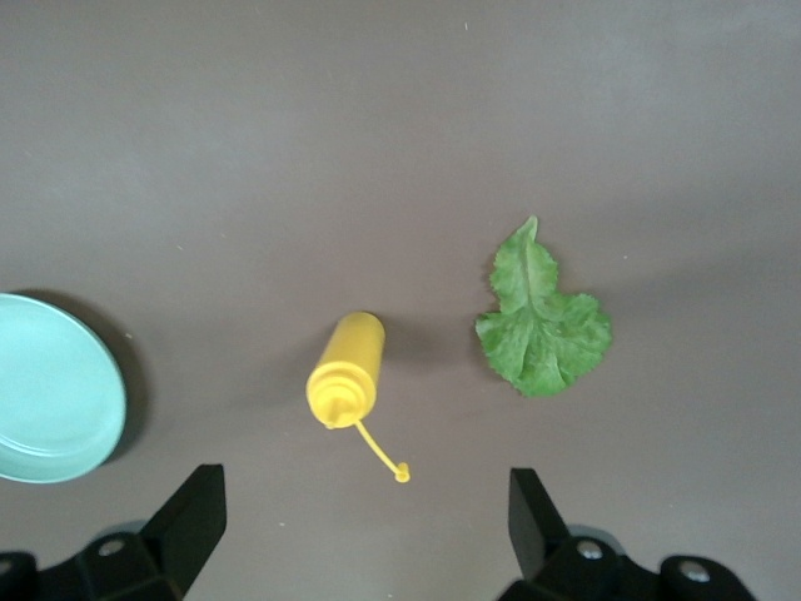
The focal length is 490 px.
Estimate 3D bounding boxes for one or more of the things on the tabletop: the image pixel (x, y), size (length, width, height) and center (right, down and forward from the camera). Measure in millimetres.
1. yellow squeeze bottle: [342, 387], [93, 43, 151], [-20, 57, 396] mm
2. green lettuce leaf: [541, 338], [150, 109, 26], [124, 19, 448] mm

